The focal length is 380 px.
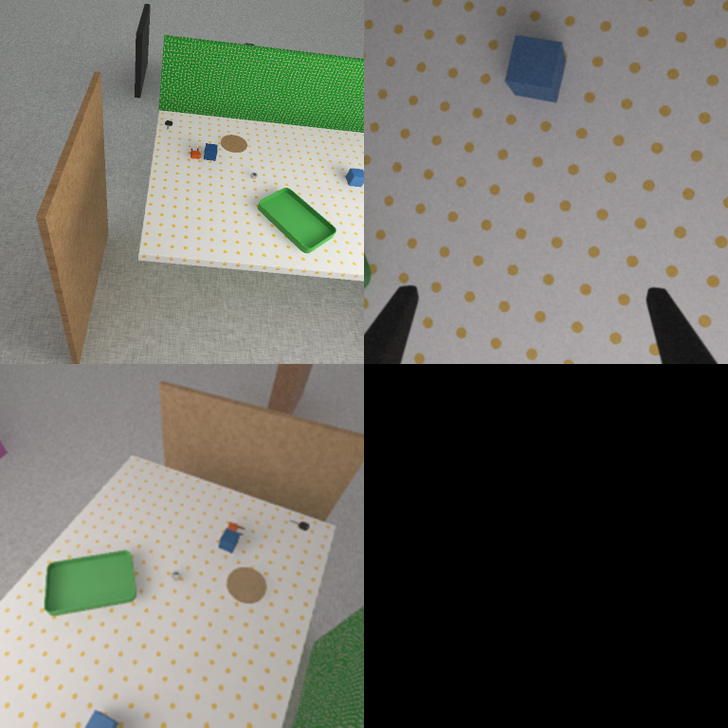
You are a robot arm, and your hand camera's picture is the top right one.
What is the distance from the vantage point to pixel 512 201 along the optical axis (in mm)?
339

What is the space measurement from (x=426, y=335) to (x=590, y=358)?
0.487 ft

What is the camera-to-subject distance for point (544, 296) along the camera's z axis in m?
0.329

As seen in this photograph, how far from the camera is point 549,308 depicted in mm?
327

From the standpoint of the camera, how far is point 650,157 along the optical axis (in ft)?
1.064

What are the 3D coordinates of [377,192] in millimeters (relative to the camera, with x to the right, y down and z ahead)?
(-160, 10, 358)

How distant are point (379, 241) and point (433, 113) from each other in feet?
0.430

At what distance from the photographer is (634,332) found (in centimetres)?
31.6

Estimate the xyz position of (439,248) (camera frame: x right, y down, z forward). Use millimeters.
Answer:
(-98, 61, 345)

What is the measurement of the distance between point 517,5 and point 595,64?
0.308ft

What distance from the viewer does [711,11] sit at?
0.326 metres

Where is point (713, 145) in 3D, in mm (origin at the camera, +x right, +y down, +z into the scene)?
(140, -31, 318)

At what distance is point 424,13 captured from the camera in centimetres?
36.5

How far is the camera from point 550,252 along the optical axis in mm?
331

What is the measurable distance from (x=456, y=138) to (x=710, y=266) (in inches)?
9.76

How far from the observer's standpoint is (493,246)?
0.338m
